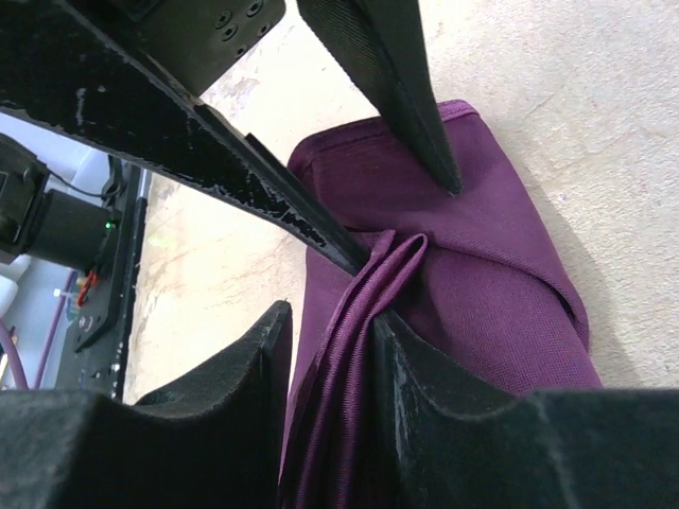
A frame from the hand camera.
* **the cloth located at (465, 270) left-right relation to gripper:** right
